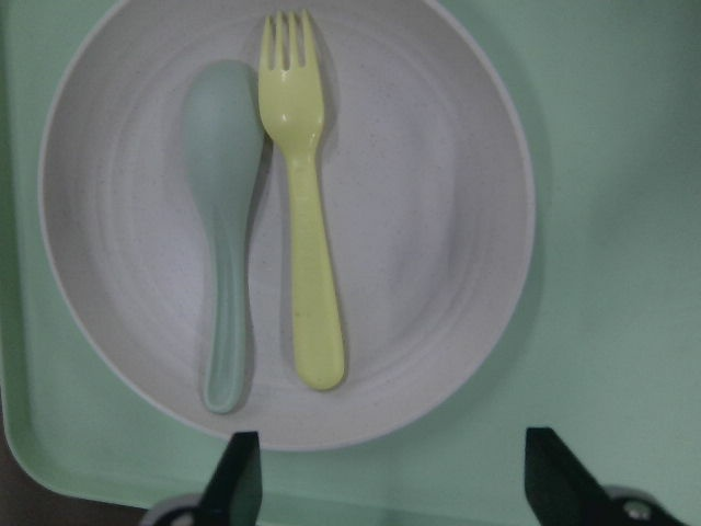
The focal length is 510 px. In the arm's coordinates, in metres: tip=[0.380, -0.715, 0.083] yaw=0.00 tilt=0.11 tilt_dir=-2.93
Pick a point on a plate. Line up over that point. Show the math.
Plate: pixel (424, 164)
Spot straight below the gripper: (397, 371)
Error right in the image ~ 0.013 m
Error up in the image ~ 0.091 m
Image right, in the arm's axes = (cos(yaw), sin(yaw)) = (cos(0.00), sin(0.00)) = (1.000, 0.000)
Image up, in the arm's axes = (-sin(yaw), cos(yaw)) = (0.000, 1.000)
Move = error right * image right + error up * image up = 0.013 * (1.000, 0.000) + 0.091 * (0.000, 1.000) = (0.013, 0.091) m
New position = tip + move = (0.380, -0.715) + (0.013, 0.091) = (0.393, -0.624) m
Length of the move = sqrt(0.013**2 + 0.091**2) = 0.092 m
Lined up to begin with (within 0.02 m)? 0.092 >= 0.02, so no
